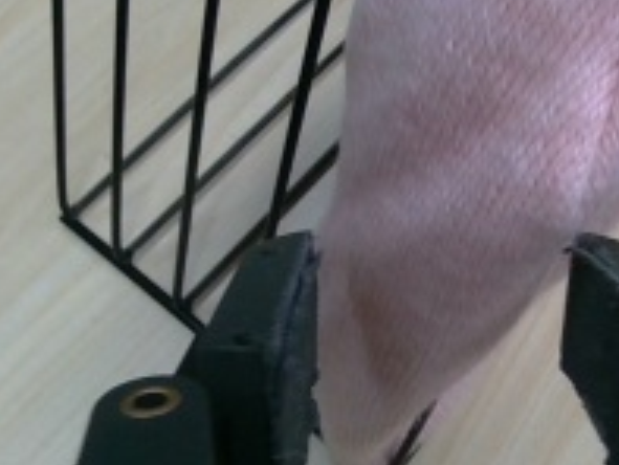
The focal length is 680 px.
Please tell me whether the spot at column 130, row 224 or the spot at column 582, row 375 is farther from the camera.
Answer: spot at column 130, row 224
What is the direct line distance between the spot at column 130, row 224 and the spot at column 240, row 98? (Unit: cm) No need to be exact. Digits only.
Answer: 7
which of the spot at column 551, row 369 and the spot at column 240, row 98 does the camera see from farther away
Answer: spot at column 240, row 98
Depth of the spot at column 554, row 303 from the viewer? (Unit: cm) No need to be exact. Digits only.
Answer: 24
